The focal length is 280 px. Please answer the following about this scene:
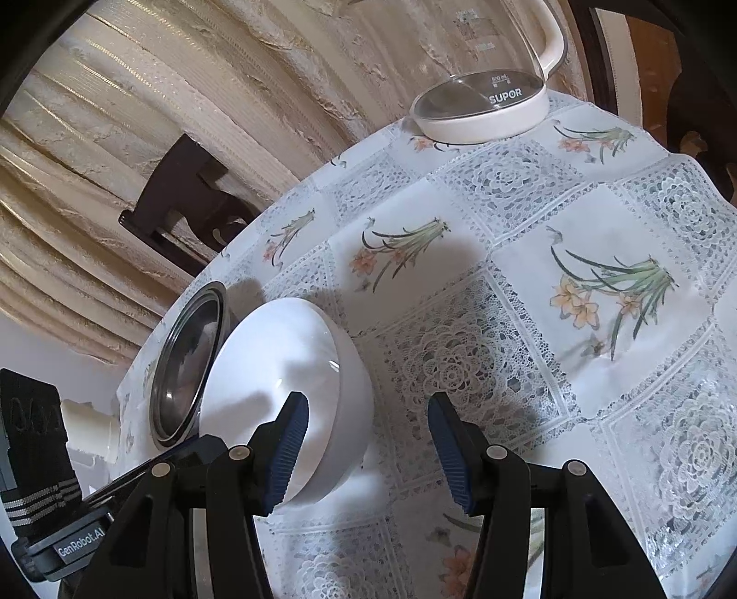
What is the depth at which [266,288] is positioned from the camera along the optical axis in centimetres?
26.9

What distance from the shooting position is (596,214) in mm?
121

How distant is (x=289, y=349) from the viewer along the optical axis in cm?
16.9

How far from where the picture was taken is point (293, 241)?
0.925 ft

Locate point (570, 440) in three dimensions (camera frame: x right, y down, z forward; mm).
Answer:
(86, 50, 92)

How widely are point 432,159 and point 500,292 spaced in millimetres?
154

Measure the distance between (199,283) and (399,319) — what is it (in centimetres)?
35.8

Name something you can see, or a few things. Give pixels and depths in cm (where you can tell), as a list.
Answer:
- steel bowls (189,364): 25.9 cm
- kettle (484,106): 17.4 cm
- floral lace tablecloth (599,286)
- white bowl (295,369): 17.6 cm

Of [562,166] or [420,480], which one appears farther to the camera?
[562,166]

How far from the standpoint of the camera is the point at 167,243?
60.3 cm

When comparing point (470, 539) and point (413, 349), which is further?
point (413, 349)

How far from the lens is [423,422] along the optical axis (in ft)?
0.443

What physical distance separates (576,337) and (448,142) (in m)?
0.208

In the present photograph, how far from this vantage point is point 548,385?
108 mm

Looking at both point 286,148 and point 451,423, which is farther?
point 286,148

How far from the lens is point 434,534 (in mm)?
104

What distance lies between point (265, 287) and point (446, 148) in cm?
22.2

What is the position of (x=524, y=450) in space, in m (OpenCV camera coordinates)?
(0.068, 0.056, 0.102)
